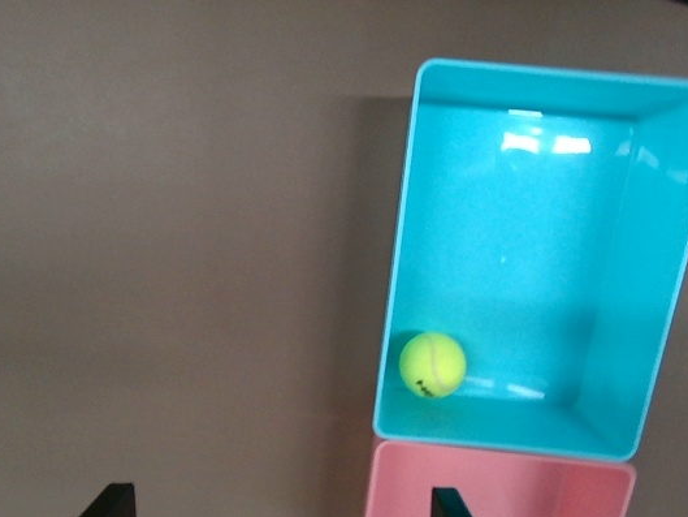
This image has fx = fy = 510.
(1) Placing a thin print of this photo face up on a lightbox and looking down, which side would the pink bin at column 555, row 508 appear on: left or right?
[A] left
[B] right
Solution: B
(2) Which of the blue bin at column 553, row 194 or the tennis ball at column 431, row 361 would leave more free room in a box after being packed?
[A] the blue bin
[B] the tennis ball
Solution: B
